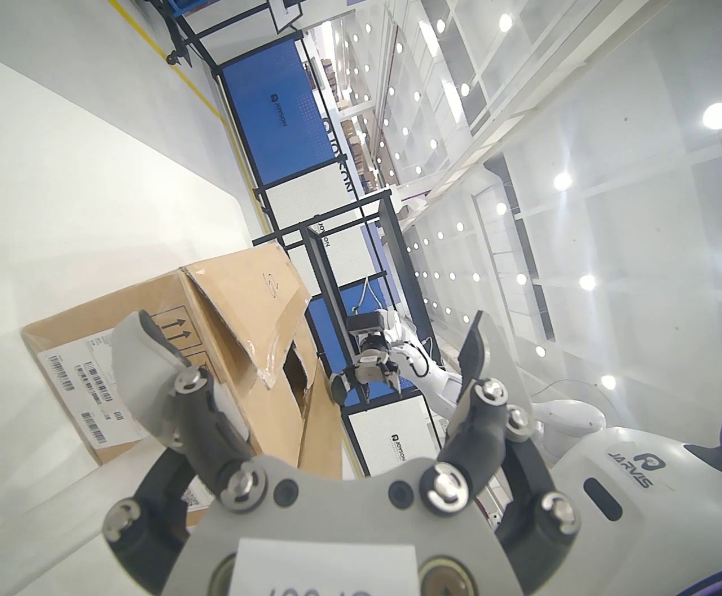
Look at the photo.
- Tell me how far it is between pixel (610, 288) and pixel (329, 251). Measure in feet.
- approximately 12.9 feet
- Tell me how far it is between pixel (338, 280) and pixel (491, 54). Measure in feet.
- approximately 13.3 feet
- Tell me how far it is between pixel (181, 40) and pixel (254, 51). Measure in feet.
- approximately 3.7 feet
- Please compare pixel (254, 51) and pixel (491, 54) and say which is nearer to the camera.
- pixel (254, 51)
- distance camera pixel (610, 288)
Measure in feet.
- approximately 11.7 feet
